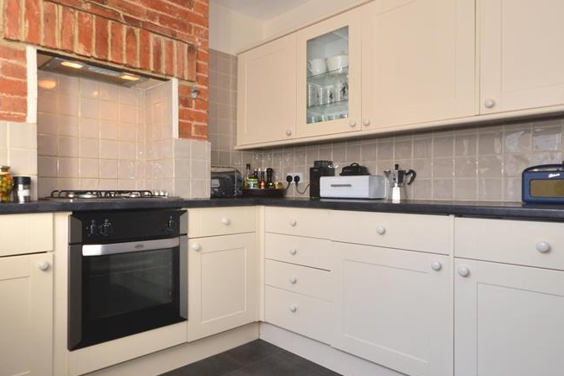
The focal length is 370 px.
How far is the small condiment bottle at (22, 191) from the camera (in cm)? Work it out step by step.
Edges: (22, 175), (22, 203)
Real span ≈ 11.8 cm
Span in the image = 203 - 175 = 28 px
Distance = focal length * real span / span in the image = 370 * 11.8 / 28 = 155.9 cm
